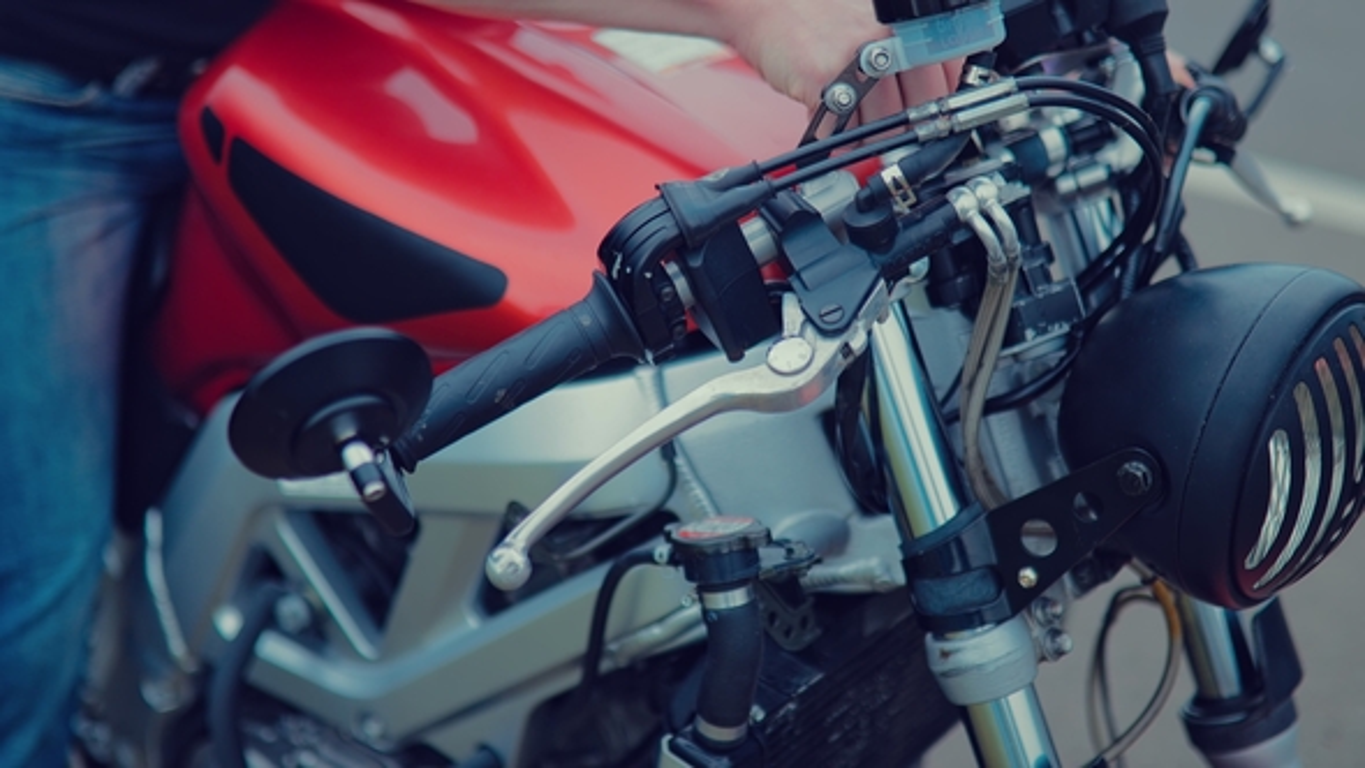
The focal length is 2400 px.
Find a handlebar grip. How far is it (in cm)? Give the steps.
Position in the image: (521, 371)
Edges: (392, 449), (625, 311)
Size in pixels = √((625 − 392)² + (449 − 311)²) = 271 px
Real size ≈ 10.2 cm
Depth = focal length × real size ÷ size in pixels = 2400 × 10.2 ÷ 271 = 90.3 cm
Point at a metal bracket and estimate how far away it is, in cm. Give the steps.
Position in the image: (1026, 542)
Edges: (915, 604), (1160, 468)
Size in pixels = √((1160 − 915)² + (604 − 468)²) = 280 px
Real size ≈ 11.0 cm
Depth = focal length × real size ÷ size in pixels = 2400 × 11.0 ÷ 280 = 94.3 cm
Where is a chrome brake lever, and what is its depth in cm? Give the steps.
Position in the image: (729, 392)
Edges: (484, 567), (887, 299)
Size in pixels = √((887 − 484)² + (567 − 299)²) = 484 px
Real size ≈ 17.7 cm
Depth = focal length × real size ÷ size in pixels = 2400 × 17.7 ÷ 484 = 87.8 cm
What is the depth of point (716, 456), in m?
1.043
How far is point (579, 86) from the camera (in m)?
1.121
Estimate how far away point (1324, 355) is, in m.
0.922
